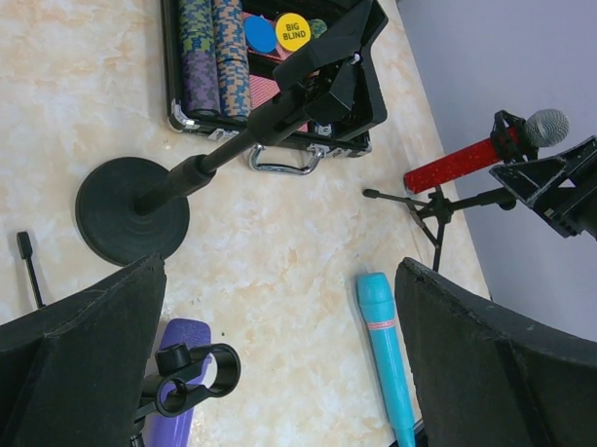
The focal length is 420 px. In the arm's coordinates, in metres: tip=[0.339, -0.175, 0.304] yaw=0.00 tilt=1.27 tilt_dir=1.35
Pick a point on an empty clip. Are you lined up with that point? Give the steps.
Empty clip: pixel (192, 379)
Spot straight below the gripper: (89, 322)
Gap right in the picture ≈ 0.014 m
Gap up in the picture ≈ -0.040 m
Picture right, in the arm's axes = (cos(yaw), sin(yaw)) = (cos(0.00), sin(0.00)) = (1.000, 0.000)
Picture up, in the arm's axes = (-sin(yaw), cos(yaw)) = (0.000, 1.000)
Move = gap right × picture right + gap up × picture up = 0.014 × (1.000, 0.000) + (-0.040) × (0.000, 1.000) = (0.014, -0.040) m
Target = tip + move = (0.339, -0.175) + (0.014, -0.040) = (0.353, -0.215) m
Length of the move = √(0.014² + (-0.040)²) = 0.042 m
Lined up (within 0.02 m)? 0.042 ≥ 0.02, so no
